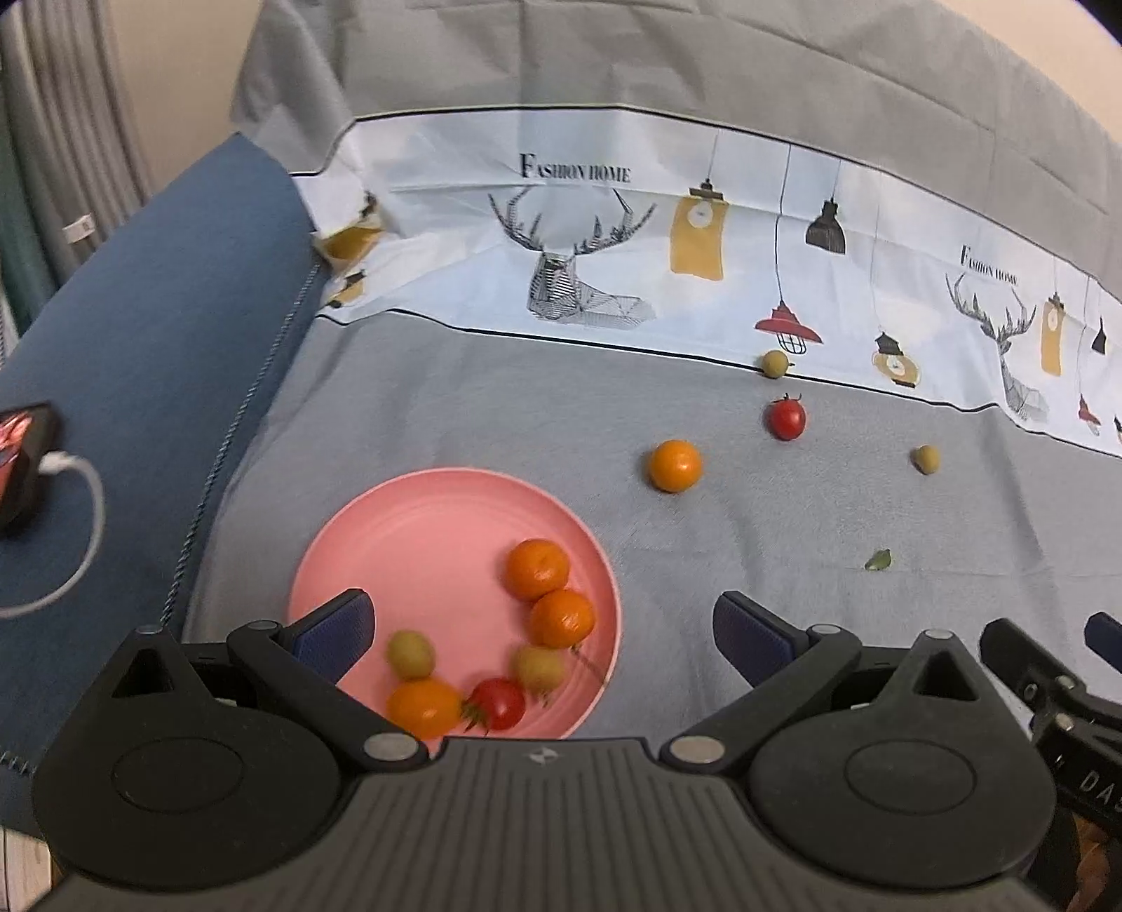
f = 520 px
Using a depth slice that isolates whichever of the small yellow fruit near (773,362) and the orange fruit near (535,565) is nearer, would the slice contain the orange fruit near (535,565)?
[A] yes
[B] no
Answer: A
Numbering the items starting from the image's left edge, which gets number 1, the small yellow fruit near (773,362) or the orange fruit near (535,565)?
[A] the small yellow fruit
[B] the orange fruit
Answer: B
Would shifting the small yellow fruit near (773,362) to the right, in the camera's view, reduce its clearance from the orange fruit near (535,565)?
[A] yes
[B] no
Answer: B
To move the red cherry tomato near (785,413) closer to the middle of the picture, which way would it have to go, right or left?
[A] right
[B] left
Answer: B
